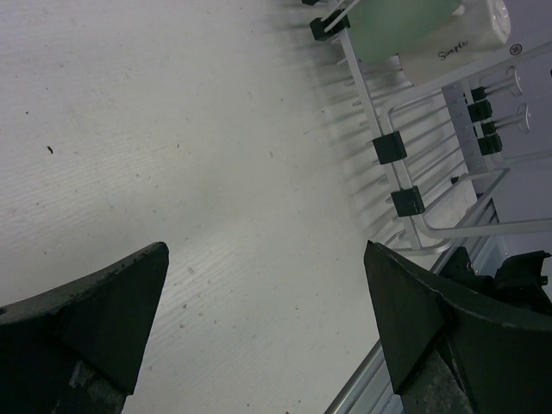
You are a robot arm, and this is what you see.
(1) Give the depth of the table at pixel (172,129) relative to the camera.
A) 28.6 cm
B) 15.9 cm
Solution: A
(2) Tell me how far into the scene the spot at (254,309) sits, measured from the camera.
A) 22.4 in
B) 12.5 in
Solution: B
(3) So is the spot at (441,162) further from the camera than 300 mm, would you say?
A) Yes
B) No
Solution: A
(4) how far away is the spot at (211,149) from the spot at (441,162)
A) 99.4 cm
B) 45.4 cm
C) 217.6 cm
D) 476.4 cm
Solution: B
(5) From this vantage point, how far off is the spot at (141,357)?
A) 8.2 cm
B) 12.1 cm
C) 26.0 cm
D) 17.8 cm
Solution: B
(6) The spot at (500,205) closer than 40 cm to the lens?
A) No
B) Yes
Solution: A
